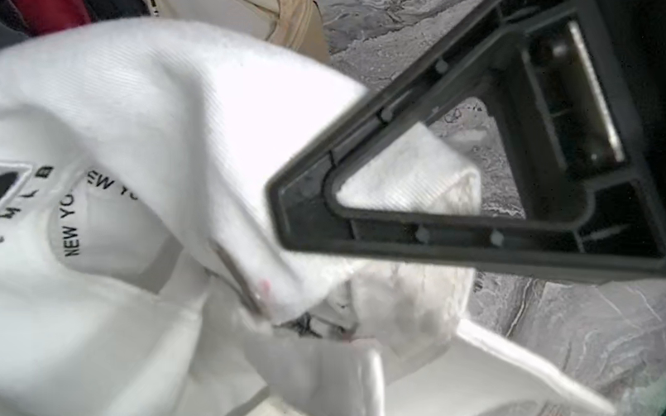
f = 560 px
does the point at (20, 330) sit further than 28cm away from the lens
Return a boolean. false
